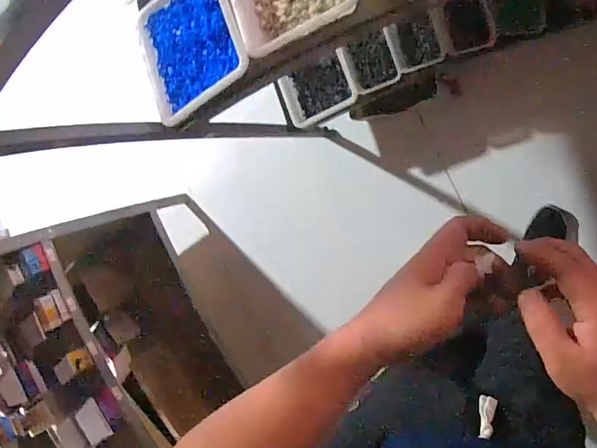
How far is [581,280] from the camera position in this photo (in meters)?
0.311

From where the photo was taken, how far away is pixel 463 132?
1253mm

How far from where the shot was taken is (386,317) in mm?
349

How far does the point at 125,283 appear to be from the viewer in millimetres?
1570

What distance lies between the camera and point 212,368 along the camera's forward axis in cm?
149.1

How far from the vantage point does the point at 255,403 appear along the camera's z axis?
0.359 meters

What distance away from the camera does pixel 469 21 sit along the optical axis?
0.953 meters
